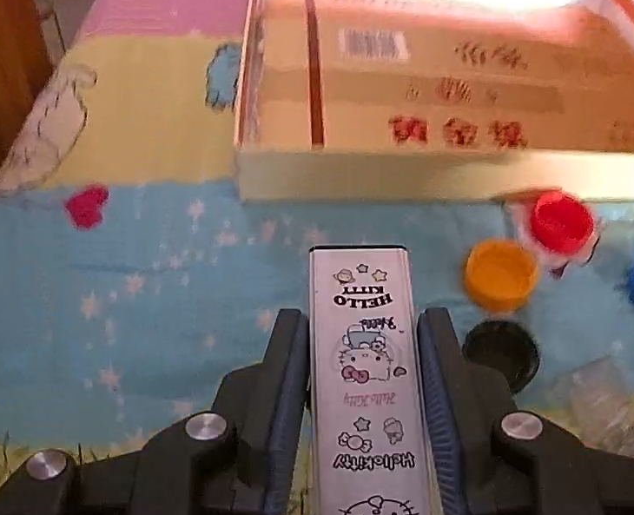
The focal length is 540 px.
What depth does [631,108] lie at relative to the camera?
294 millimetres

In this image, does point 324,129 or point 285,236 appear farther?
point 324,129

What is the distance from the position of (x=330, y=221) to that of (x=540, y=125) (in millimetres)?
142

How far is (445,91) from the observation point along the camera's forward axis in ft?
0.938

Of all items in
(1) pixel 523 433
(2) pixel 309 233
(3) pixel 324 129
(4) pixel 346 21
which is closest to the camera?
(1) pixel 523 433

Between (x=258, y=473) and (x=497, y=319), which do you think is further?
(x=497, y=319)

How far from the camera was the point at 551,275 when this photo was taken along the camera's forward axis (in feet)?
0.725

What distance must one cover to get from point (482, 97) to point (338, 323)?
216mm

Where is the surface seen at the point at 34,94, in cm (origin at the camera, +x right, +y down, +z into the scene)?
(-16.7, -8.9, 26.9)

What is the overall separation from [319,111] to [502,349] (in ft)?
0.498

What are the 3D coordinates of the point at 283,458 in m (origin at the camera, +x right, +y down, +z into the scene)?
(-0.006, 0.034, 0.085)

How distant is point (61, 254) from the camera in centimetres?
21.2

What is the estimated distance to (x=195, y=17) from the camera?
329 millimetres

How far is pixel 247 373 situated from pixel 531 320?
5.80 inches

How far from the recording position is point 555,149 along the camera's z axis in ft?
0.884

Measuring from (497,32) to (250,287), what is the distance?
0.253 meters

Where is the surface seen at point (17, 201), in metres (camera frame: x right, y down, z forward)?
(-0.143, -0.022, 0.225)

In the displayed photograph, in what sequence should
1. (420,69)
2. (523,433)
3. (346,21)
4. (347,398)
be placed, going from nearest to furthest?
(523,433)
(347,398)
(420,69)
(346,21)

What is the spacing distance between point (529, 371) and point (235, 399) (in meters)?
0.132

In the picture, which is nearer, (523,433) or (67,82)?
(523,433)

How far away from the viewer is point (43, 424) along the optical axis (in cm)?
16.9

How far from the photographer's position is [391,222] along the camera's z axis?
236mm

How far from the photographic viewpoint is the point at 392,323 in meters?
0.121
